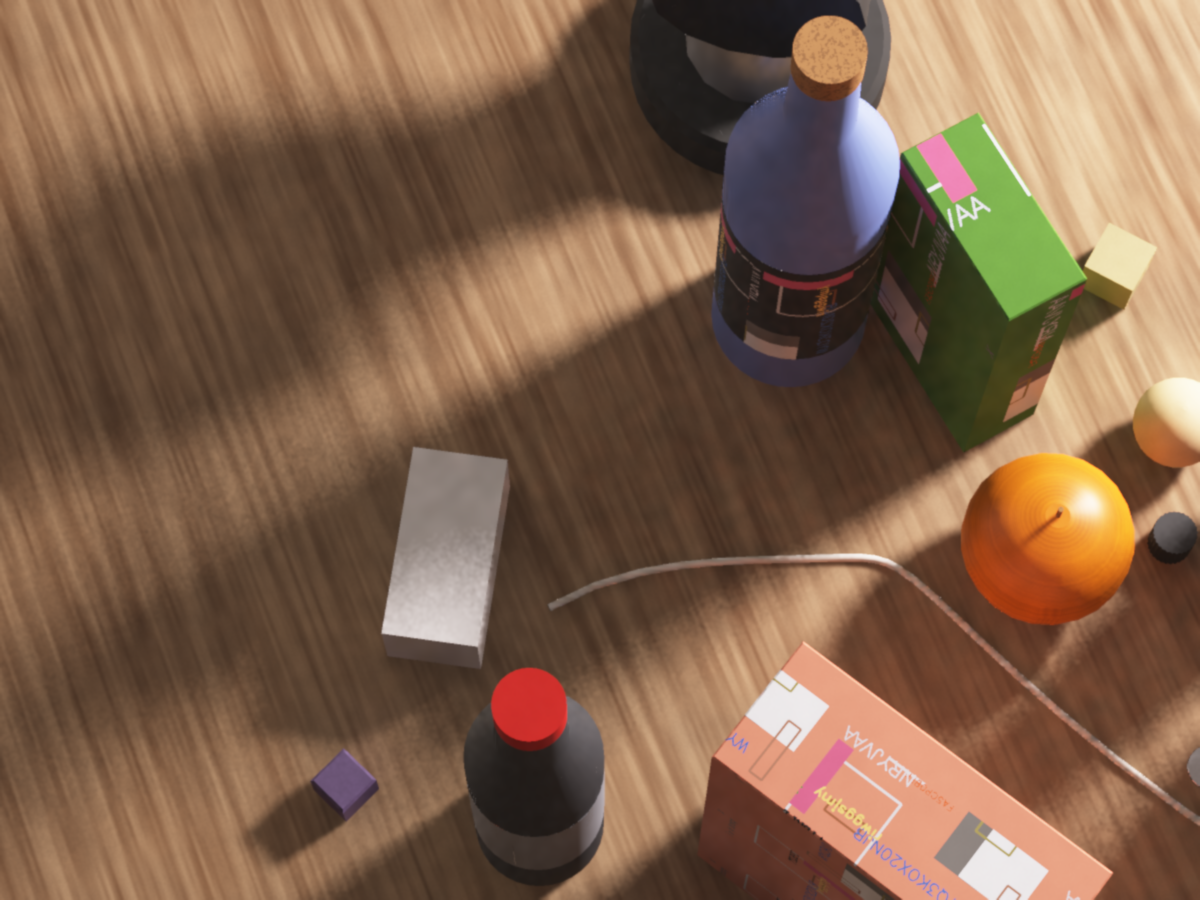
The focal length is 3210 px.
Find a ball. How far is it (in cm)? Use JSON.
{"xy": [1170, 422], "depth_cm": 151.6}
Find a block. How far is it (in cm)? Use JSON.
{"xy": [1117, 265], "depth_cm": 155.6}
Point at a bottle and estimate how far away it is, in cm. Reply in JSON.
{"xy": [535, 780], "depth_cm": 132.9}
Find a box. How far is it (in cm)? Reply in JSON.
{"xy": [974, 282], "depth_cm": 139.9}
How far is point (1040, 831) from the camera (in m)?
1.29
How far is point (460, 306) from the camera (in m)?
1.58
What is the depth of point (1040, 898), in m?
1.28
